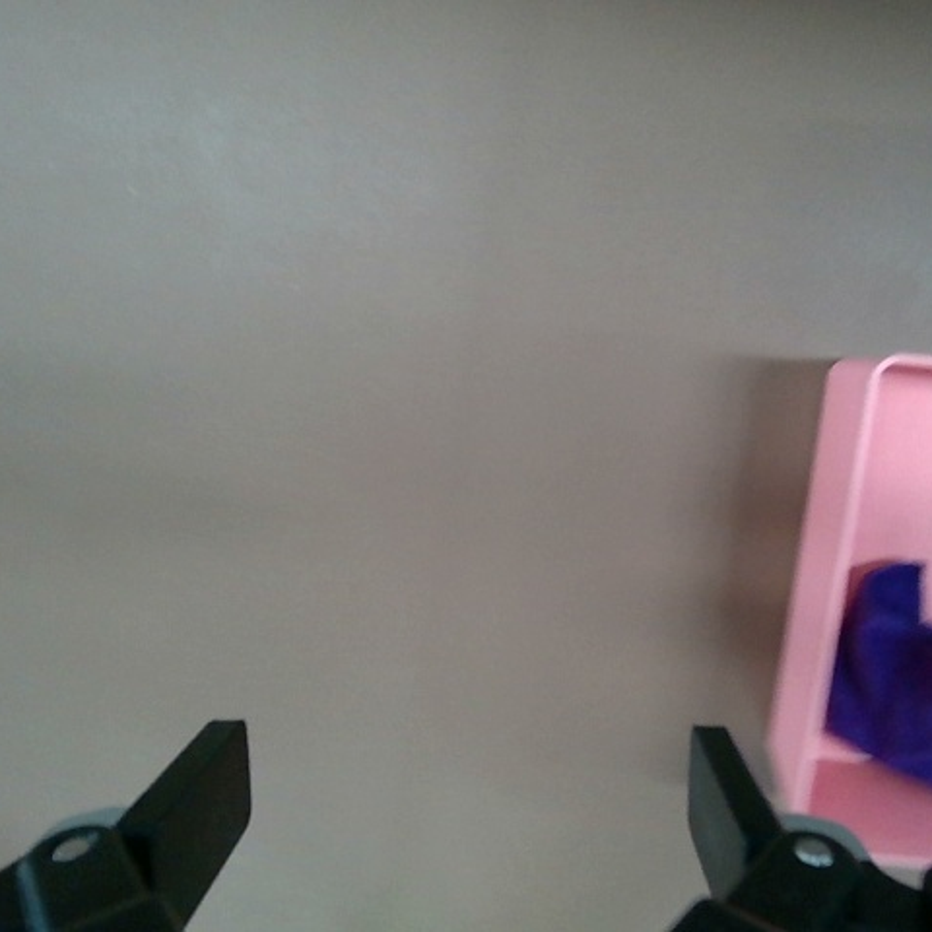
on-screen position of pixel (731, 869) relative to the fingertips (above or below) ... Below
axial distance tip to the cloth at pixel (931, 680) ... 317mm
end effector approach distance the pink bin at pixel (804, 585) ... 347mm
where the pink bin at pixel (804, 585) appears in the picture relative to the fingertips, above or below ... Above
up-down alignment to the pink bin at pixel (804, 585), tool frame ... Down by 61mm
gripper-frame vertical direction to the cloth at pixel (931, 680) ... Down
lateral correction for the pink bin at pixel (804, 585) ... Right
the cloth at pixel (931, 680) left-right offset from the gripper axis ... Right by 282mm
